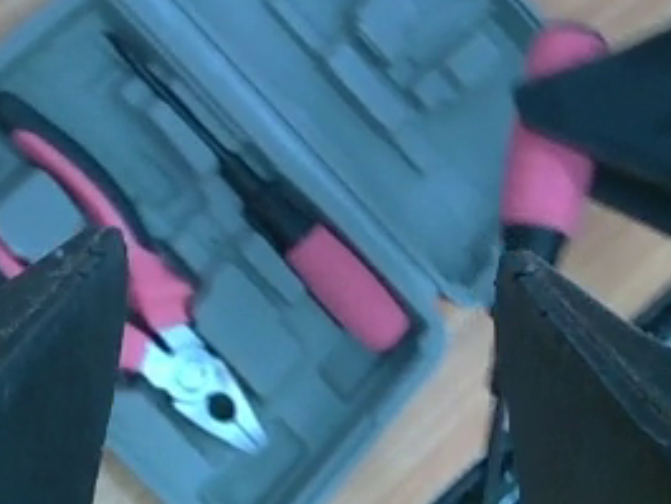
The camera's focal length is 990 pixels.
**Question:** Camera-to-spot at pixel (419, 421) range? Don't use digits.
**Answer:** sixteen inches

**Question:** For the spot at pixel (477, 411) and the spot at pixel (198, 315), whose distance to the camera is larger?
**Answer:** the spot at pixel (477, 411)

**Question:** What's the as-the-crow-flies distance from the spot at pixel (434, 13) to the spot at pixel (419, 421)? Don't use digits.
**Answer:** seven inches

**Question:** What's the depth to the spot at pixel (130, 343)? Don't use digits.
**Answer:** fourteen inches

**Question:** Please determine how far apart the spot at pixel (477, 411) and the spot at pixel (411, 229) are. Don't use digits.
**Answer:** three inches

**Question:** How far does the spot at pixel (198, 315) sit from the spot at pixel (110, 115)? Don't use digits.
**Answer:** three inches

**Question:** Along the viewing direction, how far away is the spot at pixel (434, 13)? Don't use digits.
**Answer:** seventeen inches

**Question:** is the camera less than 40 inches away from the spot at pixel (411, 229)
**Answer:** yes

